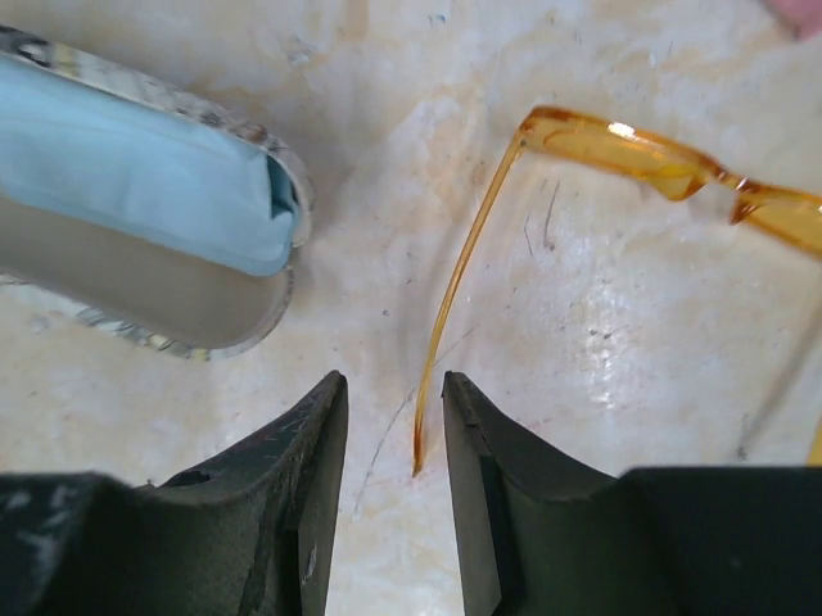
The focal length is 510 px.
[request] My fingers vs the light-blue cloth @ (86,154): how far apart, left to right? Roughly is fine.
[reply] 13 cm to the left.
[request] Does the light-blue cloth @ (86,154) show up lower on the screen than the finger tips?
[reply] No.
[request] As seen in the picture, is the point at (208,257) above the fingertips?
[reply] Yes.
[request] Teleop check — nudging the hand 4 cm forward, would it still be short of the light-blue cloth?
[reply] Yes.
